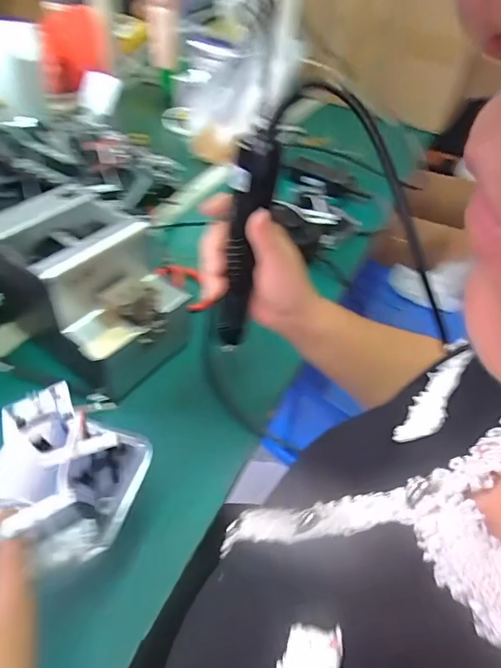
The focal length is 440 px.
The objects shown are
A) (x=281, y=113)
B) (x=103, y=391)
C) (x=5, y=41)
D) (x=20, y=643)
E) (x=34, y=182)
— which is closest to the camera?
(x=20, y=643)

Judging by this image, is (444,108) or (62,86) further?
(444,108)

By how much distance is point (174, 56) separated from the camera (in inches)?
46.01

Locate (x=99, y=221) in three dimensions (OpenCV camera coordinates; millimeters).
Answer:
(-172, -129, 495)

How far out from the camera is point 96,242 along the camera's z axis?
427 mm

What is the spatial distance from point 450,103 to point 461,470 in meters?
1.332

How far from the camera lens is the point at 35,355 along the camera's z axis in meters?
0.502

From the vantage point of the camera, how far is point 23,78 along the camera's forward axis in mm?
933

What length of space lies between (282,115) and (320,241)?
64.2 centimetres

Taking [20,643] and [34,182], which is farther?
[34,182]

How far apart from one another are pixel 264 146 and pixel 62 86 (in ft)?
3.264

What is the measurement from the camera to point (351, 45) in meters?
1.149

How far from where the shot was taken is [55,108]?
40.52 inches

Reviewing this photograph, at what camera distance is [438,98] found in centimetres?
120.0

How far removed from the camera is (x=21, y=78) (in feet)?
3.046

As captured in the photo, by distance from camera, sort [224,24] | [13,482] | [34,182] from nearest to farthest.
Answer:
[13,482], [34,182], [224,24]

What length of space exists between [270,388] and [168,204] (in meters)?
0.379

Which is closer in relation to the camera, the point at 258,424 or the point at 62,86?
the point at 258,424

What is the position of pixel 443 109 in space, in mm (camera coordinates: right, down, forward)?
(543, -632, 1227)

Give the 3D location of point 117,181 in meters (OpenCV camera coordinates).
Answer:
(-0.208, -0.238, 0.676)

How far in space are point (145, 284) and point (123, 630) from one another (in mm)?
315

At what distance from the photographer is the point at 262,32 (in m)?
1.014

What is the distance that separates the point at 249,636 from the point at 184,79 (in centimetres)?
112.3
